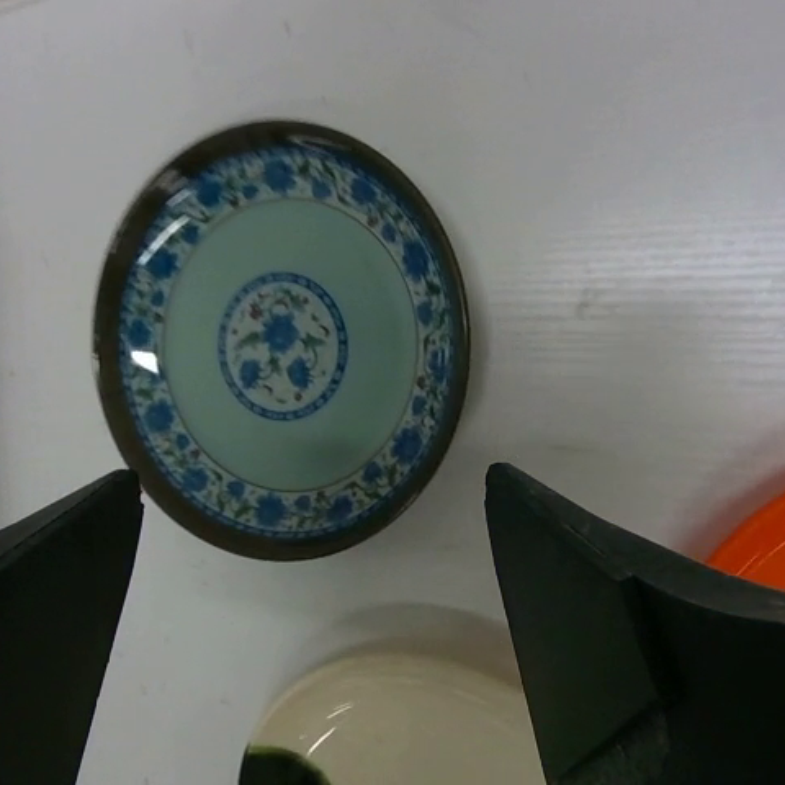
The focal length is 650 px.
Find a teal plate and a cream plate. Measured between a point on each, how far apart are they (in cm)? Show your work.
Teal plate: pixel (283, 336), depth ≈ 23.0 cm
Cream plate: pixel (373, 718), depth ≈ 22.9 cm
Gap in the image plane ≈ 14.0 cm
Depth gap = 23.0 - 22.9 = 0.1 cm
Total distance = √(gap in the image plane² + depth gap²) = √(14.0² + 0.1²) = 14.0 cm
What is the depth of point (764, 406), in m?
0.171
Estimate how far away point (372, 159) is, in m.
0.199
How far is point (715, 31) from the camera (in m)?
0.168
